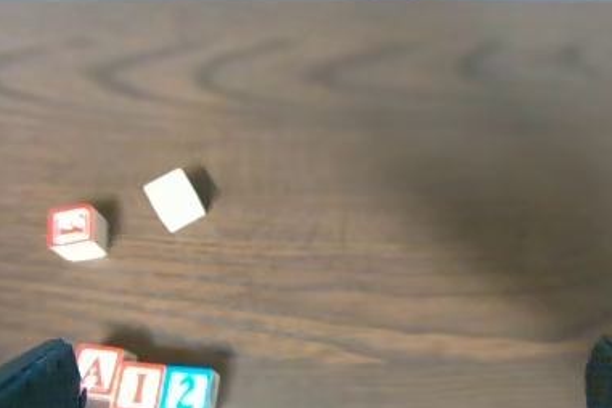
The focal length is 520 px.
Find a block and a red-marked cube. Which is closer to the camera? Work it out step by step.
Block: pixel (77, 227), depth ≈ 37.3 cm
Red-marked cube: pixel (138, 395), depth ≈ 32.4 cm
Comparison: 32.4 < 37.3
Closer to the camera: red-marked cube
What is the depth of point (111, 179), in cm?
42.4
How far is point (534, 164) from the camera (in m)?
0.430
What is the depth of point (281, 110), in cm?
45.4
